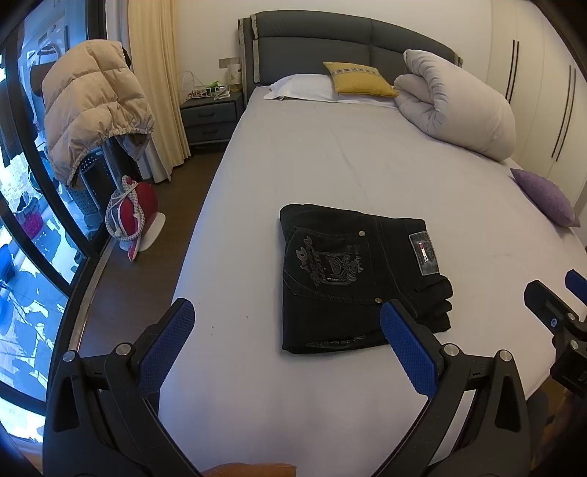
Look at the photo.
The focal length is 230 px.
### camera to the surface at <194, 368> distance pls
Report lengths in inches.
~8.6 in.

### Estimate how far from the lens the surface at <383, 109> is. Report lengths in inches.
~42.9 in.

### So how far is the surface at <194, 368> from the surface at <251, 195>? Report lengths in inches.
~13.4 in.

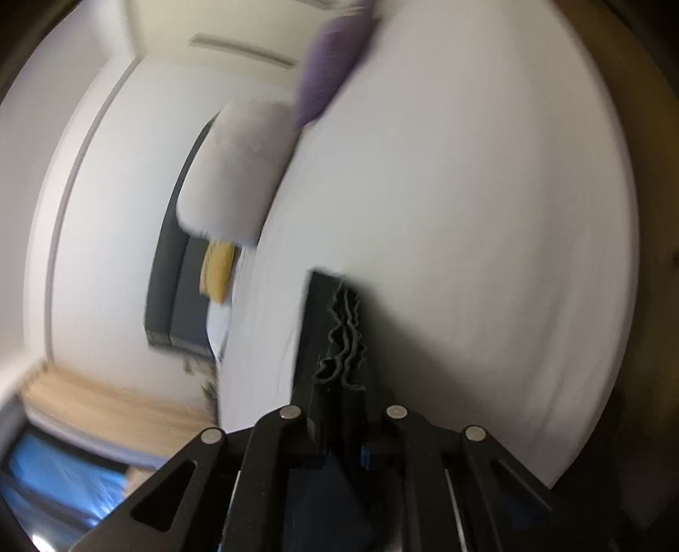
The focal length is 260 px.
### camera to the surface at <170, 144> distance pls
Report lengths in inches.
~61.4 in.

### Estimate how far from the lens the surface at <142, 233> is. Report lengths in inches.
~63.6 in.

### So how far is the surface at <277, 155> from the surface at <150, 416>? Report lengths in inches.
~80.4 in.

